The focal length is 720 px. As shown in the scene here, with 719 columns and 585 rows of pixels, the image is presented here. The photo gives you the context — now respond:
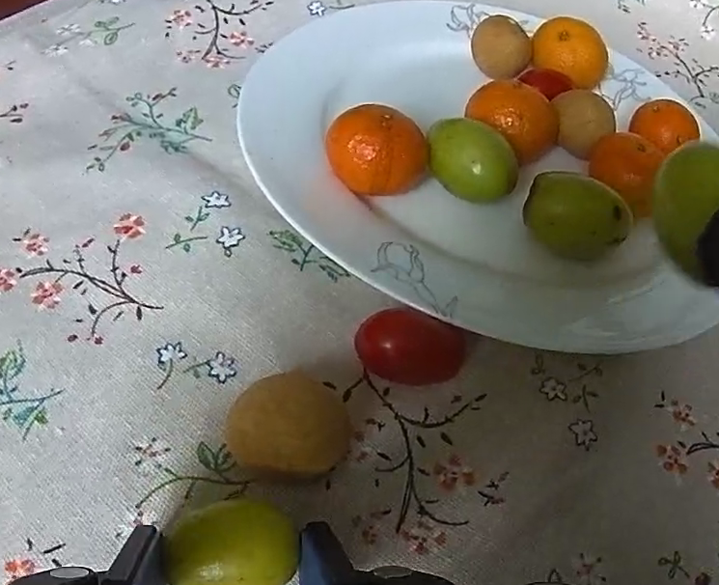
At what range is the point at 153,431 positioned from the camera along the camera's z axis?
0.599 ft

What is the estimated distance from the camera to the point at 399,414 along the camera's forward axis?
0.637ft

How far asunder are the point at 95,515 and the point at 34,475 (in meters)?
0.021

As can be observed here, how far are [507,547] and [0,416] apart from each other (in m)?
0.141

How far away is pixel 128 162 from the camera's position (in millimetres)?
247

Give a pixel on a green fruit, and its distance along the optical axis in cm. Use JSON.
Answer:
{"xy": [234, 549], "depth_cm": 14.0}

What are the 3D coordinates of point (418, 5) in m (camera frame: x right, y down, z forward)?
(0.031, -0.136, 0.323)

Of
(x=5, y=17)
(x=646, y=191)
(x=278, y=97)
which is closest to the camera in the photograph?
(x=646, y=191)

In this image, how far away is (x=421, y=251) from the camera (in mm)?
221

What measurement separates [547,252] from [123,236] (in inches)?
5.44

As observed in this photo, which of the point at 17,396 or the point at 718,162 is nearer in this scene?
the point at 718,162

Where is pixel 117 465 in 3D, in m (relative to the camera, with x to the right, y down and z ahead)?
(-0.062, 0.044, 0.174)

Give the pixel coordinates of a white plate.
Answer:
(314, 108)

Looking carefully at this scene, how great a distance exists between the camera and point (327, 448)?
167 millimetres

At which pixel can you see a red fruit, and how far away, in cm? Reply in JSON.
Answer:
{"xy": [407, 347], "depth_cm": 19.2}

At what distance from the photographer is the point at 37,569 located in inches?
6.01

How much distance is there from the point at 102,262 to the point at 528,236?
0.454 ft

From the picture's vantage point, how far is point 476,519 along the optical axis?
0.577ft

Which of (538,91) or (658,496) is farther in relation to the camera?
(538,91)

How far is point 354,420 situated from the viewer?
0.627ft

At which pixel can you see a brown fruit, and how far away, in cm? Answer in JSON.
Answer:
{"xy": [287, 427], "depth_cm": 16.5}
